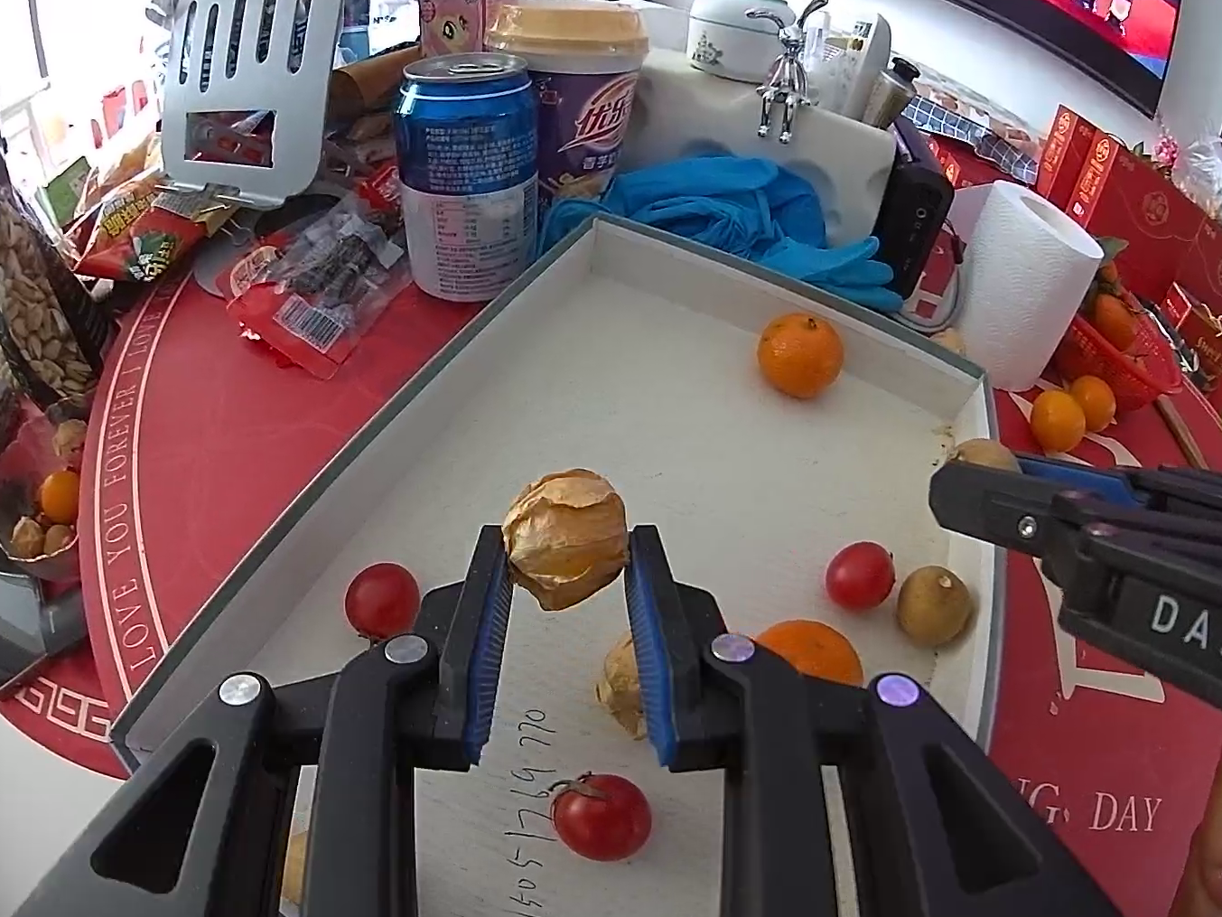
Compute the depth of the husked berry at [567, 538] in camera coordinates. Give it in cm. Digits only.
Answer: 10
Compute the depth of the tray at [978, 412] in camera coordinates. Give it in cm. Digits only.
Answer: 20
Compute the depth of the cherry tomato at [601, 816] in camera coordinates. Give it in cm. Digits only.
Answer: 10
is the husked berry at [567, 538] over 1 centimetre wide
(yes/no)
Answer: yes
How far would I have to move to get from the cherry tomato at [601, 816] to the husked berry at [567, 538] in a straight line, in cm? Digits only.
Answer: 7
